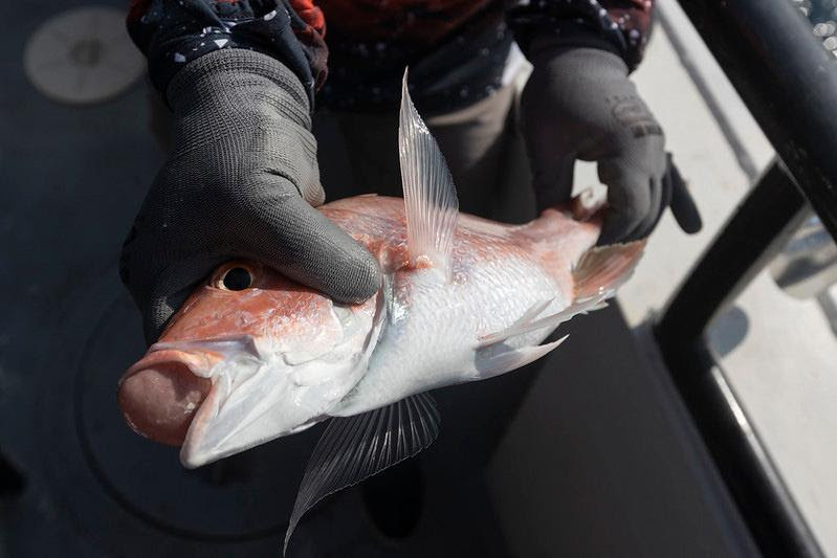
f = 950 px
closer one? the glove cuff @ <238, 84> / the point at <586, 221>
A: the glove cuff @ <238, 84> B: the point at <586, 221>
A
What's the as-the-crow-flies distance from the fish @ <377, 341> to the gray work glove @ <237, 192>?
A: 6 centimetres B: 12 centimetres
B
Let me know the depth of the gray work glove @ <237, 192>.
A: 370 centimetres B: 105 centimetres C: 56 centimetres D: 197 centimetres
C
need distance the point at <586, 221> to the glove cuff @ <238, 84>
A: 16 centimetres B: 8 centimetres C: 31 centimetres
C
